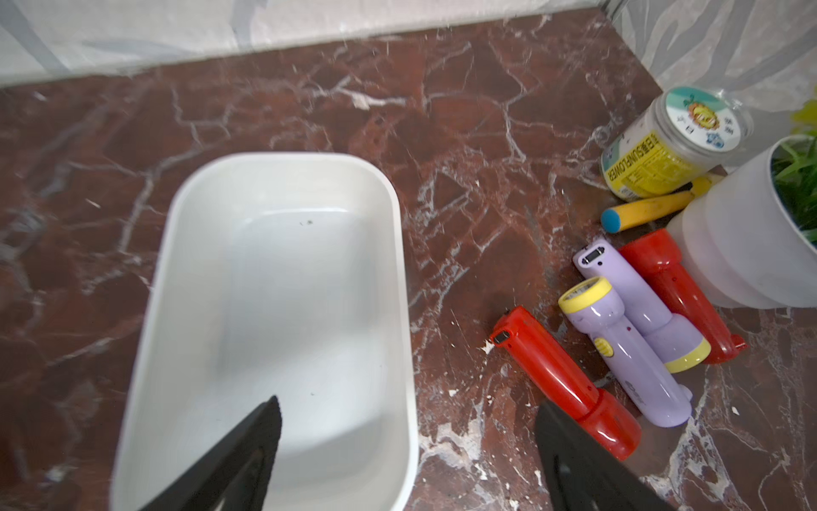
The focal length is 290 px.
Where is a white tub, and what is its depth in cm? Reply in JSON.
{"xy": [279, 311], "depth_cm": 25.3}
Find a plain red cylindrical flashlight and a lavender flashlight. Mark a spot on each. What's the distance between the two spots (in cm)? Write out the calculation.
Plain red cylindrical flashlight: at (520, 334), depth: about 23.8 cm
Lavender flashlight: at (591, 304), depth: about 24.7 cm
Gap in the image plane: about 6.9 cm
Depth gap = 24.7 - 23.8 = 0.9 cm
Straight-line distance = sqrt(gap in the image plane^2 + depth gap^2) = sqrt(6.9^2 + 0.9^2) = 7.0 cm
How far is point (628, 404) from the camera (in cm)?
26.3
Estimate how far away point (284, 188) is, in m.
0.264
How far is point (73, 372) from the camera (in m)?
0.219
